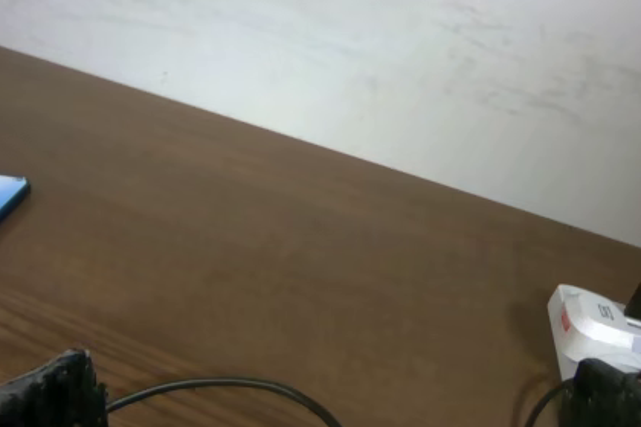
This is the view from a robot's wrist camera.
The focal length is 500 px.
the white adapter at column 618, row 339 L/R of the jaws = right
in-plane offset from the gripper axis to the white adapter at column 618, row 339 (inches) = right 7.5 / down 6.1
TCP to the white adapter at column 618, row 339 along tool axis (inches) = 7.7
